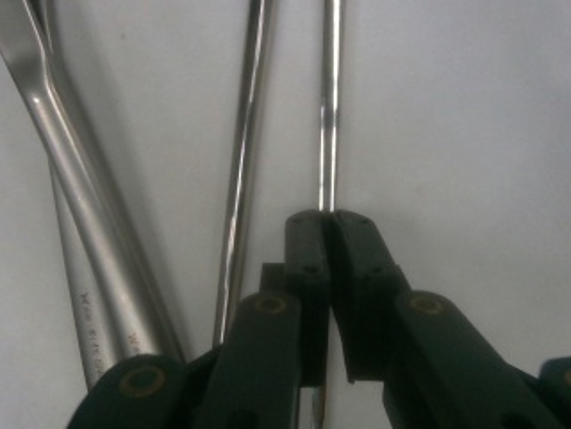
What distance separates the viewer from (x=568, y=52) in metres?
0.097

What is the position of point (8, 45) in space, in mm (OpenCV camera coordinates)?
(-69, -42, 97)

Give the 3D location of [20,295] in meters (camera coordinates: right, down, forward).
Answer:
(-0.081, 0.025, 0.120)

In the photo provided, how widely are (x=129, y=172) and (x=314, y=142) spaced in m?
0.054

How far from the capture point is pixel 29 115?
0.338ft

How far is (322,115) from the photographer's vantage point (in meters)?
0.105

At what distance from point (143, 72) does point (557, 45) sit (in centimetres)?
11.0

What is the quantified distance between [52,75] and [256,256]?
71 millimetres

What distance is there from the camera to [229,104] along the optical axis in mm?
107

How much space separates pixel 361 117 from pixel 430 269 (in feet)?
0.151

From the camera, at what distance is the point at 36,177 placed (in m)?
0.115

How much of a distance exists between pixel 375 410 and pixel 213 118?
9.6 cm

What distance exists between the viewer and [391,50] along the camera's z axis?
101 mm

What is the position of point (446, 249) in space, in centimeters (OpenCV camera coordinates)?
(4.5, 1.0, 10.6)

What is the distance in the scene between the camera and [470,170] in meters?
0.103

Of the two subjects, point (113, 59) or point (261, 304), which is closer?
point (261, 304)

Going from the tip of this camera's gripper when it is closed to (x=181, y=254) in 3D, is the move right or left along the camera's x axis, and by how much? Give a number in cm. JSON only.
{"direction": "left", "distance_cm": 4.1}

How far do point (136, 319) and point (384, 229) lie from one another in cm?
7.5

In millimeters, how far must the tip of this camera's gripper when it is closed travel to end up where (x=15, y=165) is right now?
93

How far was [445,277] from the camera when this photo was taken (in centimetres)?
10.7

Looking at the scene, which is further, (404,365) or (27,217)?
(27,217)

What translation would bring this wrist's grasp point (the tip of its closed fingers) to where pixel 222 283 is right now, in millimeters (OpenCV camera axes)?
(-29, 13, 1)

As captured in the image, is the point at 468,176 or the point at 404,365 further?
the point at 468,176

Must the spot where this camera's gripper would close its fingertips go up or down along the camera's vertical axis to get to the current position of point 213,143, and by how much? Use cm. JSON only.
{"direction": "up", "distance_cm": 2.6}

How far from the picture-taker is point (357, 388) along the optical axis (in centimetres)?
11.2
